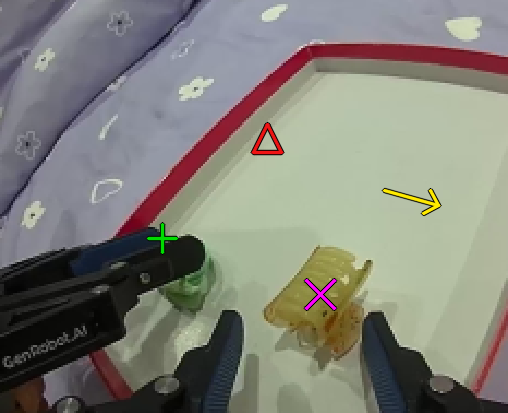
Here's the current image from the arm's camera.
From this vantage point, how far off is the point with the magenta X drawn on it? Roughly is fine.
5 inches
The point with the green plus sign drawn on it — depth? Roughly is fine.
8 inches
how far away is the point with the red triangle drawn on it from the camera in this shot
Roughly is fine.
10 inches
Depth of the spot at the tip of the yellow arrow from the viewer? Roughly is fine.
6 inches
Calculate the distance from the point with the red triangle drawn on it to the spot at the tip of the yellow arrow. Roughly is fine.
6 inches
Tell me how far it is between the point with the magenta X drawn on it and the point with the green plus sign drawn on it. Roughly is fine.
5 inches
